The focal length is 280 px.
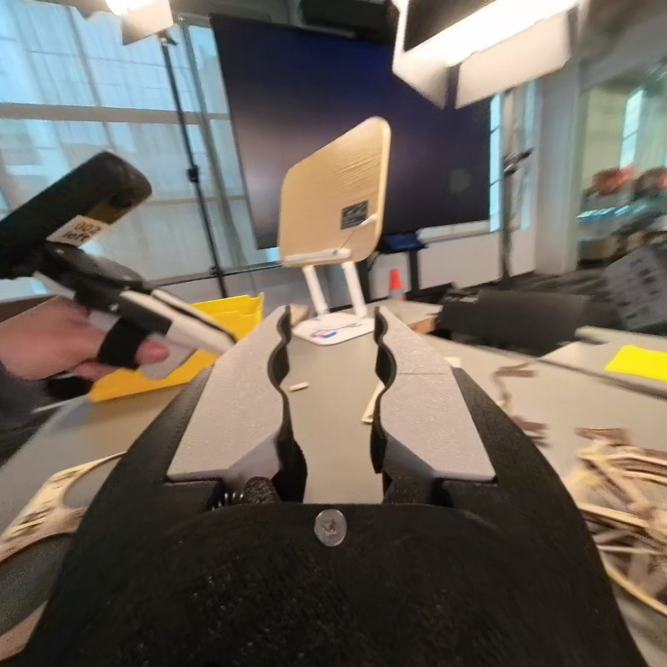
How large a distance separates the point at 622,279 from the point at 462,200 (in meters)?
1.099

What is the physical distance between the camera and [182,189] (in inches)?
97.75

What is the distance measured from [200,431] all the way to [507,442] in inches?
3.04

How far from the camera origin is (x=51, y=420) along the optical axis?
1.281 feet

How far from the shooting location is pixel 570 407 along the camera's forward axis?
259 mm

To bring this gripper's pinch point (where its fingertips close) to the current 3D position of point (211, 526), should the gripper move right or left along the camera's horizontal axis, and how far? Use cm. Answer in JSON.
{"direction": "left", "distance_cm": 2.2}

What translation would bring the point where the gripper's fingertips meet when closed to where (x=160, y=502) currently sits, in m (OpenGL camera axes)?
(-0.035, -0.048, 0.096)

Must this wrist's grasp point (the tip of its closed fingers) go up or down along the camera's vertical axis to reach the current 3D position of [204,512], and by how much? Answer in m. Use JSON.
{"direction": "down", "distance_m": 0.049}

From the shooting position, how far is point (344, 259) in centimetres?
53.1

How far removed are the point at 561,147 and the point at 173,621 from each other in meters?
5.637

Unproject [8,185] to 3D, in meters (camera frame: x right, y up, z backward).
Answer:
(-2.379, 1.086, -2.051)

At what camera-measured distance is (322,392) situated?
14.00 inches

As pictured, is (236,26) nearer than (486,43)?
No

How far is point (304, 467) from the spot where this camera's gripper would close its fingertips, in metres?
0.150

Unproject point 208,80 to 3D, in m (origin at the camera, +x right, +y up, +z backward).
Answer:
(-1.083, 2.191, -2.420)

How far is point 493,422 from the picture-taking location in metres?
0.074

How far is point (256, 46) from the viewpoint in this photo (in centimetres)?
125.8

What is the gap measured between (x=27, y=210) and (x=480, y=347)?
51.1cm

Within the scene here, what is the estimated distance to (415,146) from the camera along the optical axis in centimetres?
165.9

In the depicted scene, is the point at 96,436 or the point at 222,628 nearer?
the point at 222,628

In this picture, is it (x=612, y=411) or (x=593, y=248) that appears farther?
(x=593, y=248)

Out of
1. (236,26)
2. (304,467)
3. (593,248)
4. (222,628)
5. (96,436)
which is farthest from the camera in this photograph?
(593,248)

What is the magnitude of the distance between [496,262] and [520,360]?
456.1 cm

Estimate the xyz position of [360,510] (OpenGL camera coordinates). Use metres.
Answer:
(0.005, -0.033, -0.053)

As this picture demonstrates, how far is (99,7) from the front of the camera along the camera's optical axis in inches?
28.82

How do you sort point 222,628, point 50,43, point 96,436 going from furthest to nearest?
point 50,43 > point 96,436 > point 222,628

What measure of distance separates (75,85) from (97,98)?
0.135 metres
